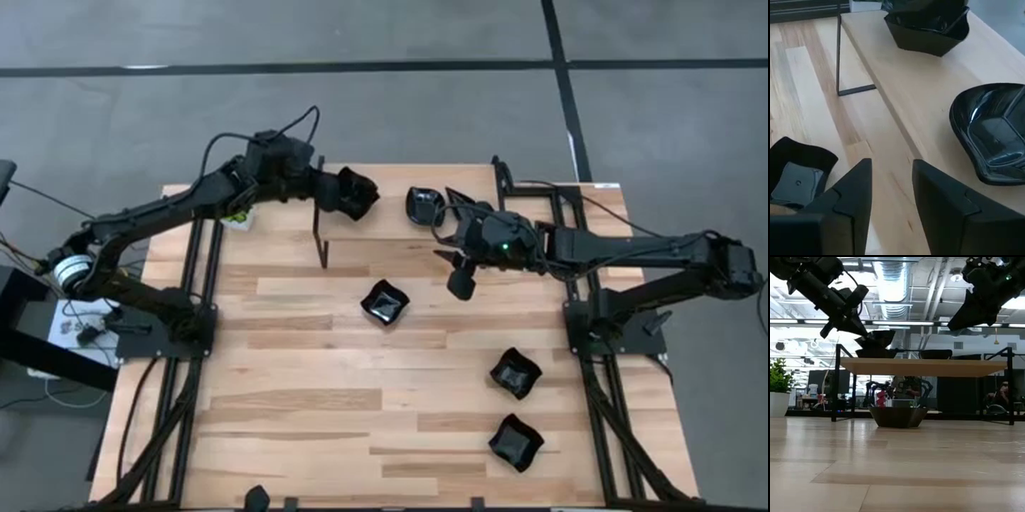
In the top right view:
how far to the rounder black plate located at <1011, 134> from the fingertips
(Unit: millimetres)
Answer: 119
